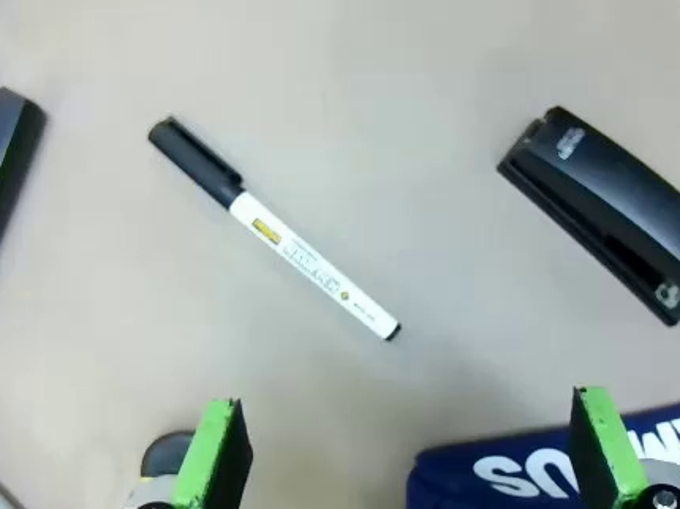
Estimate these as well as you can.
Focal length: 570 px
20 inches: is the spot at pixel (106,114) farther than that from the camera?
=> no
Determine the distance from the spot at pixel (0,217) to the spot at pixel (253,370). Report lengths in inches.
=> 5.7 inches
Estimate how far from the lens the spot at pixel (478,21) is. Report lengths in inches.
=> 10.6 inches
How far is the spot at pixel (0,217) from where the picture was taken? Report lengths in inches.
=> 9.7 inches
depth of the spot at pixel (34,37)
Report lengths in inches.
=> 10.1 inches
Checking: how far is the spot at pixel (253,370) from my camera right now? Report lengths in inches.
=> 9.7 inches
